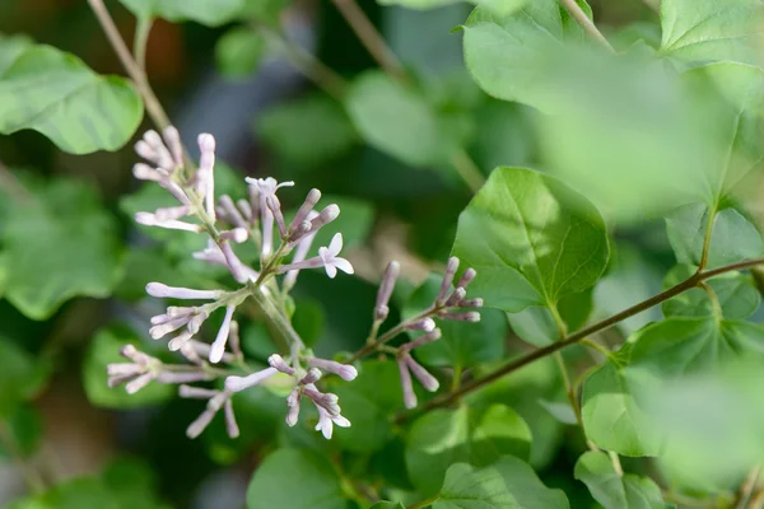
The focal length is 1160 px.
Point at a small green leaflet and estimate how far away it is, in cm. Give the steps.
Position in the image: (530, 241)
Opposite edges: (459, 224), (608, 257)
Apparent size = sqrt((608 - 459)^2 + (257 - 224)^2) = 153 px
Real size: about 2.6 cm
Depth = focal length * real size / apparent size = 1160 * 2.6 / 153 = 19.7 cm
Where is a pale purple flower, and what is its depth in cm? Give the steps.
Position in the image: (265, 211)
Opposite edges: (266, 178), (266, 257)
Apparent size = 257 - 178 = 79 px
Real size: about 1.3 cm
Depth = focal length * real size / apparent size = 1160 * 1.3 / 79 = 19.1 cm
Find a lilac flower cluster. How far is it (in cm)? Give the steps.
Position in the image: (260, 290)
Opposite edges: (135, 216), (436, 390)
Apparent size = sqrt((436 - 135)^2 + (390 - 216)^2) = 348 px
Real size: about 5.8 cm
Depth = focal length * real size / apparent size = 1160 * 5.8 / 348 = 19.3 cm
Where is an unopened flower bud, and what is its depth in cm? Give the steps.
Position in the image: (386, 290)
Opposite edges: (377, 320), (394, 260)
Apparent size = sqrt((394 - 377)^2 + (320 - 260)^2) = 62 px
Real size: about 1.1 cm
Depth = focal length * real size / apparent size = 1160 * 1.1 / 62 = 20.6 cm
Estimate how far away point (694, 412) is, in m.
0.123
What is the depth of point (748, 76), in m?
0.182
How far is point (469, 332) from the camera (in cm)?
22.8
